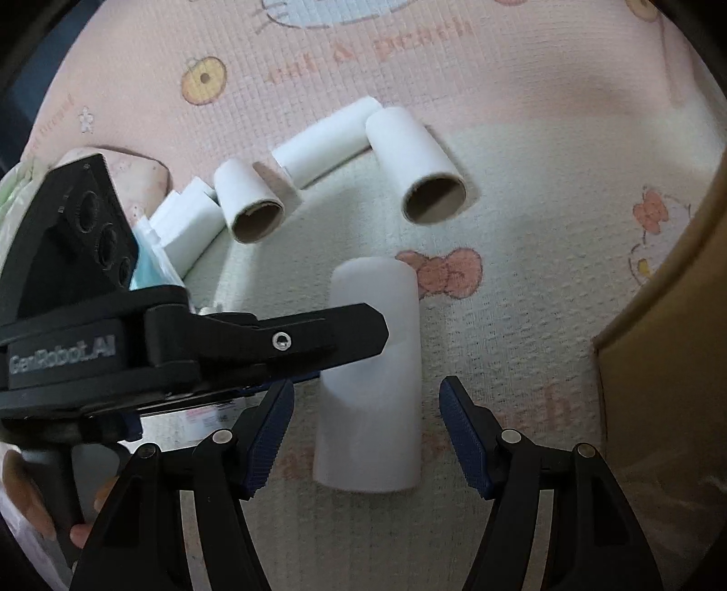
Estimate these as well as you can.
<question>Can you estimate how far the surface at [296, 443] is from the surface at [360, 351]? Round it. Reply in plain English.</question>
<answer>The surface at [360, 351] and the surface at [296, 443] are 7cm apart.</answer>
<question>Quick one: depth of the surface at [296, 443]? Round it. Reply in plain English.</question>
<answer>The z-distance from the camera to the surface at [296, 443] is 13cm.</answer>
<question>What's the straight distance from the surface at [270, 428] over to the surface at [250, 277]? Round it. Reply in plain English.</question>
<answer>The segment joining the surface at [270, 428] and the surface at [250, 277] has a length of 14cm.</answer>
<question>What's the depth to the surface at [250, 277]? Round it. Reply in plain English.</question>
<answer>The range from the camera to the surface at [250, 277] is 19cm.</answer>
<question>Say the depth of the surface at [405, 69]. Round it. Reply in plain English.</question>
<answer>The camera is separated from the surface at [405, 69] by 19cm.</answer>
